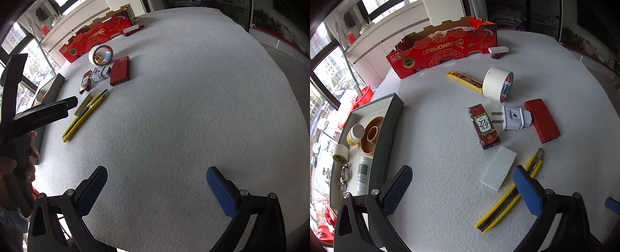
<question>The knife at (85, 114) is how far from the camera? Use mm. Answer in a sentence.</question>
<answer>The knife at (85, 114) sits 174 millimetres from the camera.</answer>
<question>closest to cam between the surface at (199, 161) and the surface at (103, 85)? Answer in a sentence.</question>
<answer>Between the surface at (103, 85) and the surface at (199, 161), the nearer to the camera turns out to be the surface at (199, 161).</answer>
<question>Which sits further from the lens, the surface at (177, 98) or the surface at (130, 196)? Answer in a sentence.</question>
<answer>Of the two, the surface at (130, 196) and the surface at (177, 98), the farther is the surface at (177, 98).</answer>
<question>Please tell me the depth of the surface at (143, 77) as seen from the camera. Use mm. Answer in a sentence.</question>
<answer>From the lens, the surface at (143, 77) is about 176 millimetres away.</answer>
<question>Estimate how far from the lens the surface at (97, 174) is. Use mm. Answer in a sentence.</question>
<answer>The surface at (97, 174) is at a depth of 88 millimetres.</answer>
